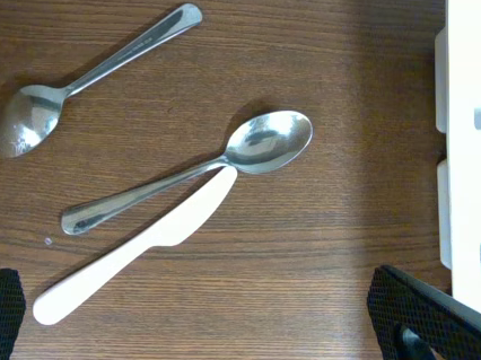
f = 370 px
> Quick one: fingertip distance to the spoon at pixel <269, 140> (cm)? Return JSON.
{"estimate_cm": 19.6}
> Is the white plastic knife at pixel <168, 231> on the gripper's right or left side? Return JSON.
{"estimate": "left"}
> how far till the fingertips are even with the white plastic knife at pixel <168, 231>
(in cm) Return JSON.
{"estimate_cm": 14.7}
